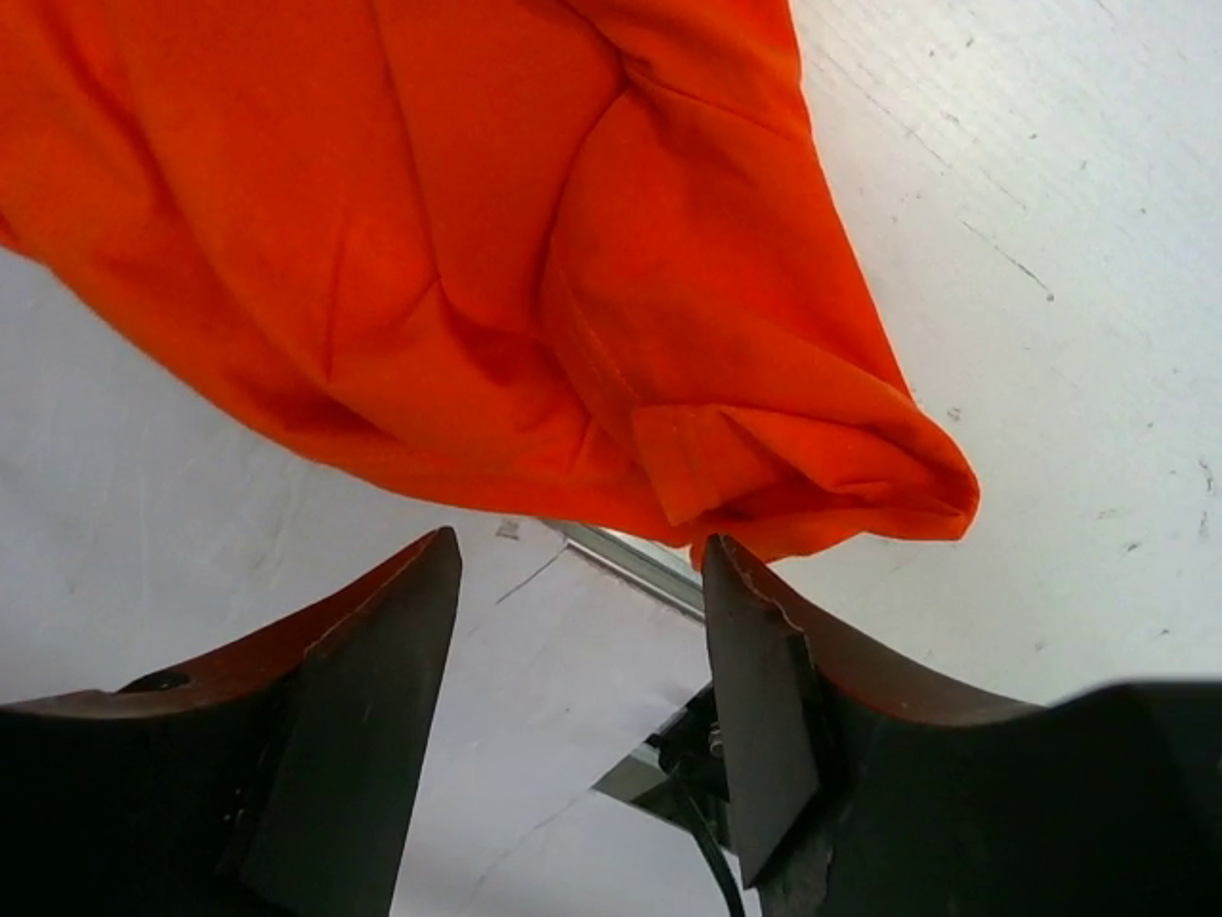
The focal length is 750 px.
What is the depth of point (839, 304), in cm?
21.3
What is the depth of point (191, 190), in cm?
20.8
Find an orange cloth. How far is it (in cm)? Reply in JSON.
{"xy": [510, 256], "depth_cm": 23.0}
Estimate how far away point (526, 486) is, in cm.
25.9
